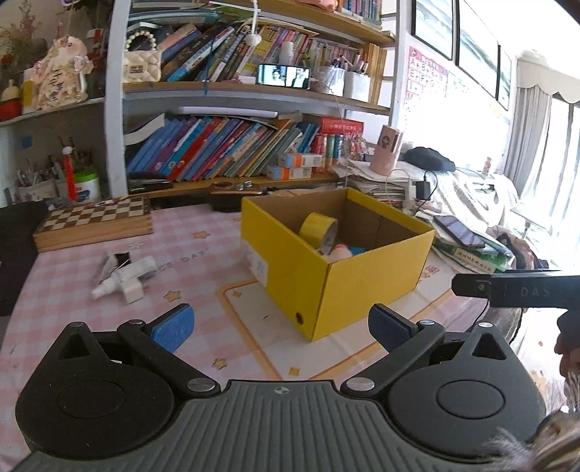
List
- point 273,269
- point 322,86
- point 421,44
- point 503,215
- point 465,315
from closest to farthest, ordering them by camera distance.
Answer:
point 273,269 < point 465,315 < point 322,86 < point 421,44 < point 503,215

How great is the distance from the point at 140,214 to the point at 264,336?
38.0 cm

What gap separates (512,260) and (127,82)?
114.7 centimetres

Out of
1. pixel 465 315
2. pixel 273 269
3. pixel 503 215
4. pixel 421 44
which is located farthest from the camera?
pixel 503 215

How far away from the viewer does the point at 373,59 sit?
2.708 feet

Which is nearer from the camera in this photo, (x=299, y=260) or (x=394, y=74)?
(x=299, y=260)

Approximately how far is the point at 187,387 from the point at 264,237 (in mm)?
329

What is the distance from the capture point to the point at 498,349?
0.062 m

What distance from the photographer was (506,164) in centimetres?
250.9

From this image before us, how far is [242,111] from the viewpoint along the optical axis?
2.363 feet

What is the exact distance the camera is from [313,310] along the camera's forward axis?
1.003 ft

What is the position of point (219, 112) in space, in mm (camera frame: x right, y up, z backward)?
(-171, 364, -690)

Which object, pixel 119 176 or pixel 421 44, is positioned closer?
pixel 119 176

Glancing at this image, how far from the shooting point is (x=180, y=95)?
2.206ft

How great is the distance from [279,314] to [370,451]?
33.6cm

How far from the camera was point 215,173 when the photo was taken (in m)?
0.796

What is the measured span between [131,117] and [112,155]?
0.291 m

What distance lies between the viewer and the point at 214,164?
0.782 m

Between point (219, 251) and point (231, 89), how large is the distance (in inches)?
18.68

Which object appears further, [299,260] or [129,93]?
[129,93]

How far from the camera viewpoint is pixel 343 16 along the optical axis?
64.3cm

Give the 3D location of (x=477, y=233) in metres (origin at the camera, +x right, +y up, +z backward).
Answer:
(0.520, 0.021, -0.578)

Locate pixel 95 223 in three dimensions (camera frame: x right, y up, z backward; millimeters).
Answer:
(-382, 38, -468)
